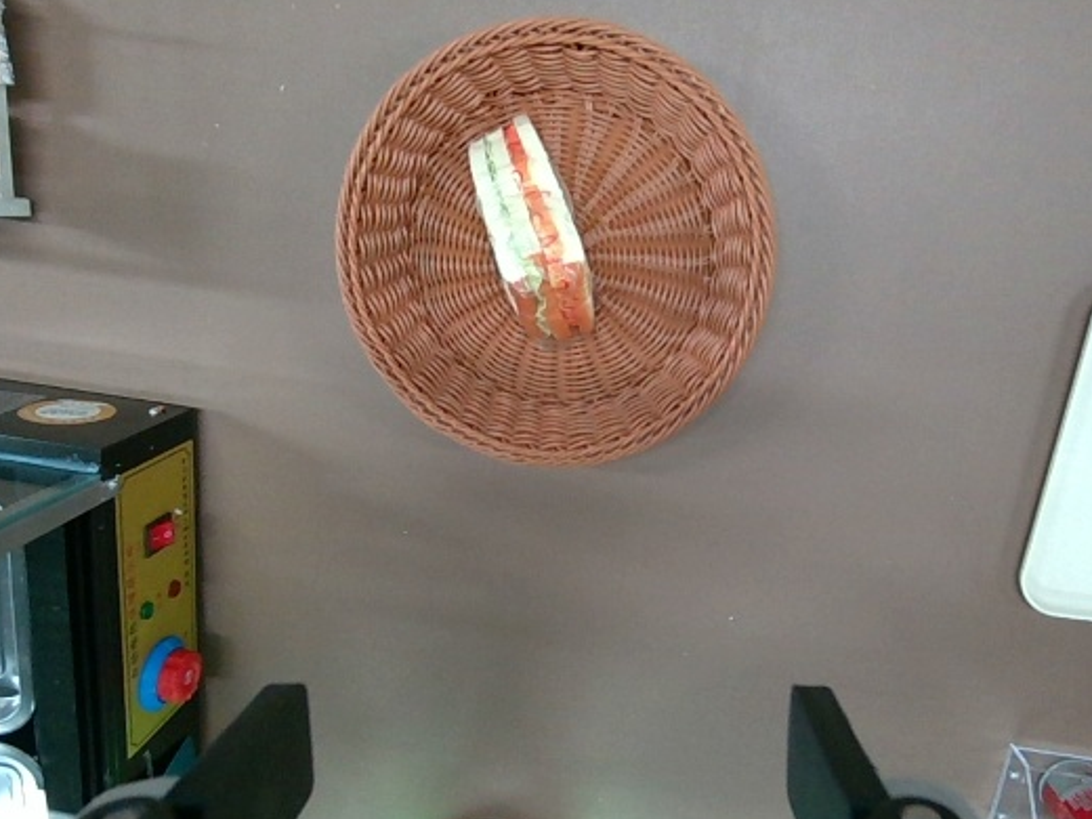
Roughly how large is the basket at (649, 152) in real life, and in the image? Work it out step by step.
Actual span ≈ 28.7 cm
Edge pixels: (556, 19), (556, 463)
Span in the image = 463 - 19 = 444 px
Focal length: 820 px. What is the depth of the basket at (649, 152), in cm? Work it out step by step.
Distance = focal length · actual span / span in the image = 820 · 28.7 / 444 = 53.0 cm
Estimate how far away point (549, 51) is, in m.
0.517
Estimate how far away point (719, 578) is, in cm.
65.8
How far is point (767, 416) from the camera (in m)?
0.618
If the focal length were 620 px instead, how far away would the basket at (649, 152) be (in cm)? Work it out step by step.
Distance = focal length · actual span / span in the image = 620 · 28.7 / 444 = 40.1 cm
